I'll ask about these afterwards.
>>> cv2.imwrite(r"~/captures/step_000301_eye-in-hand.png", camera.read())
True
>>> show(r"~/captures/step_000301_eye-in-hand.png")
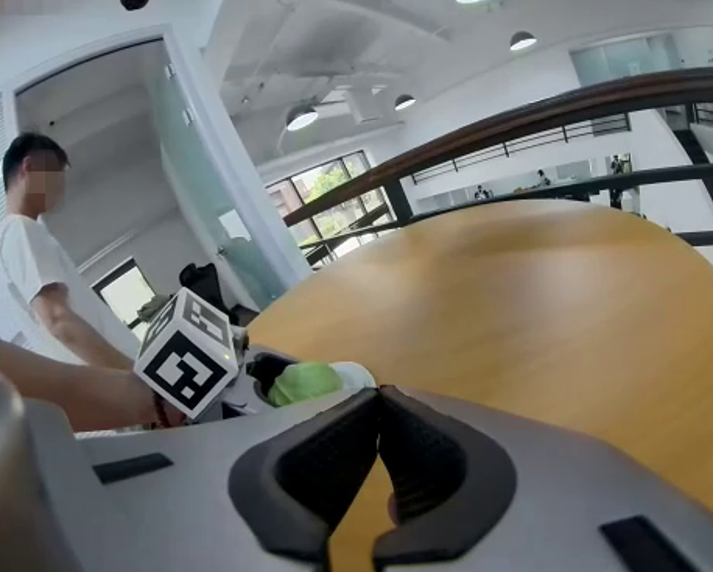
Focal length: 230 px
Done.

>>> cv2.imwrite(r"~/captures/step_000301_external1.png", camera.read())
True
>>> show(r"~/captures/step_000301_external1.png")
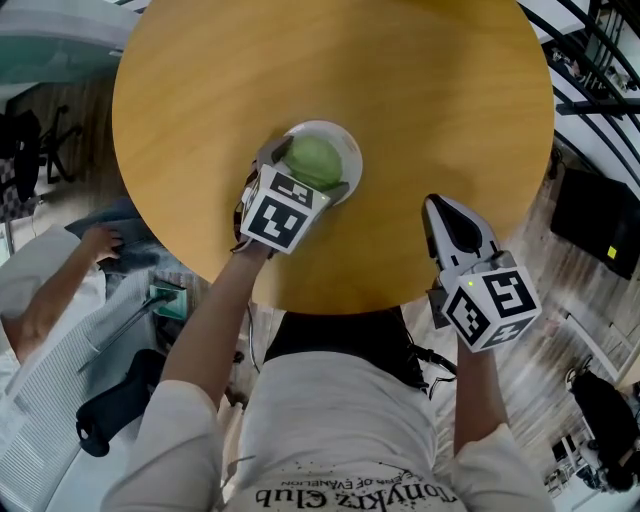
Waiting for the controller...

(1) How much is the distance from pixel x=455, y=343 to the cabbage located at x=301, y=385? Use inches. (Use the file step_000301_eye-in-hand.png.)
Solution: 7.3in.
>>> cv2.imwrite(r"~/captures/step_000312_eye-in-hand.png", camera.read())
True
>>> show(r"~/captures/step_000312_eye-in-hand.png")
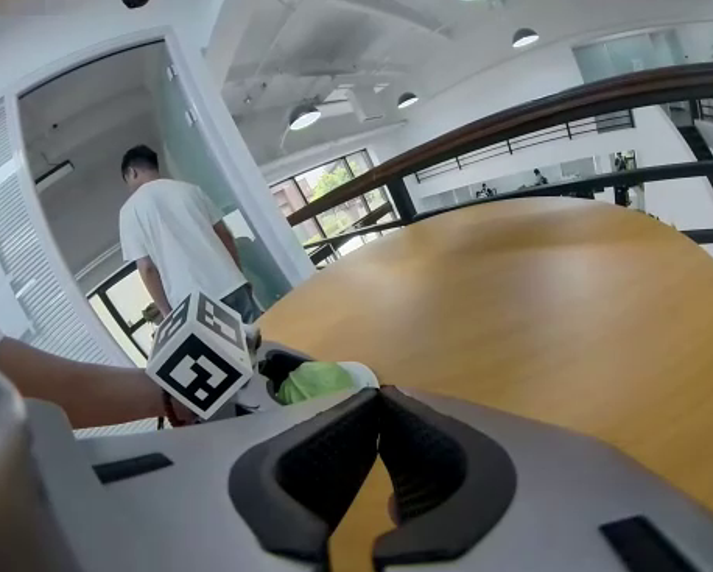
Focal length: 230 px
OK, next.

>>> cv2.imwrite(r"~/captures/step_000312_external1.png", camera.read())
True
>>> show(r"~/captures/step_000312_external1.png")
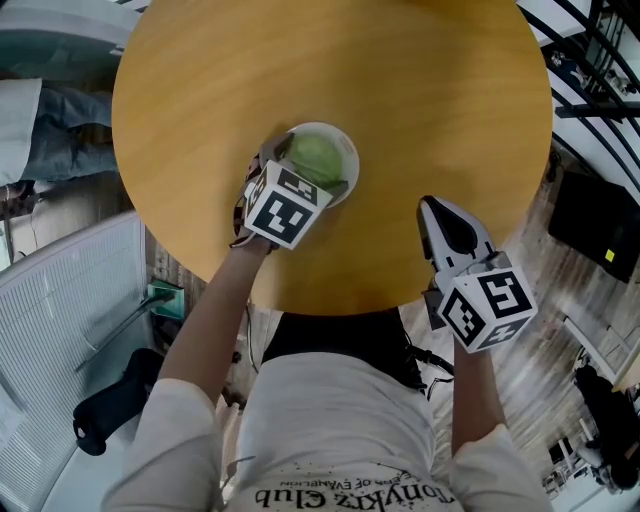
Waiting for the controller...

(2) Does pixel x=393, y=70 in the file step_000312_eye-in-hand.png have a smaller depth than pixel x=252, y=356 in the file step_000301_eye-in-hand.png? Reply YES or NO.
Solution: NO.
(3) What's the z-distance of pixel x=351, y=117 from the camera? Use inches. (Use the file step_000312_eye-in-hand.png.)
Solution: 199.5in.
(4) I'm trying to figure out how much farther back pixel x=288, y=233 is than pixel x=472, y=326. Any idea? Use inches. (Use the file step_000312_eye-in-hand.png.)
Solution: 43.7in.
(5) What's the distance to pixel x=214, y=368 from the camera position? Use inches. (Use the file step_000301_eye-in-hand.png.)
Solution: 6.7in.
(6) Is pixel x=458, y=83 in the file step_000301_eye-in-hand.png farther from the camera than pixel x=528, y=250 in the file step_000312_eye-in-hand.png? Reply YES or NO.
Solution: YES.
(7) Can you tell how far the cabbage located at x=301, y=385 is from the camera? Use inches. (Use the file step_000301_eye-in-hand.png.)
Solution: 10.0in.
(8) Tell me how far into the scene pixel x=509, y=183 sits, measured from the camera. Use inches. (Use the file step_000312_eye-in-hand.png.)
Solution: 197.1in.
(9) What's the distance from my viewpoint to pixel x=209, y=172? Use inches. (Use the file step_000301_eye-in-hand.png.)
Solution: 47.3in.
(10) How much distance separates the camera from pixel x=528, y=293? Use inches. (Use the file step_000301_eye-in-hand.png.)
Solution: 10.2in.
